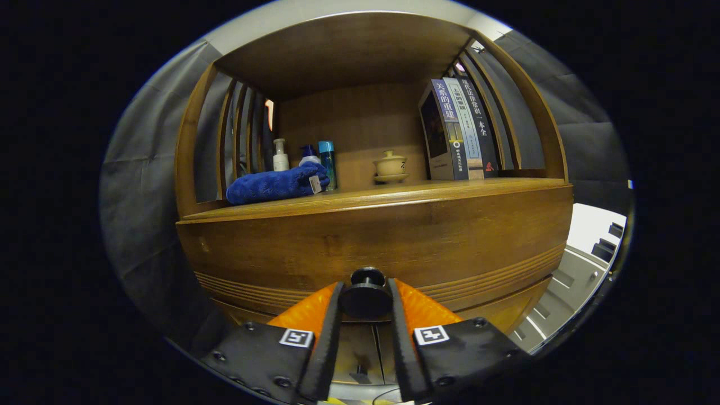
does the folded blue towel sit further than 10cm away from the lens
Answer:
yes
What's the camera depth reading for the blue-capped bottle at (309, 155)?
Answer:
approx. 46.6cm
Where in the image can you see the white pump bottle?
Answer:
(280, 156)
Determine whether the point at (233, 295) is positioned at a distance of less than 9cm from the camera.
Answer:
no
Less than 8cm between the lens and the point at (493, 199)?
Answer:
no
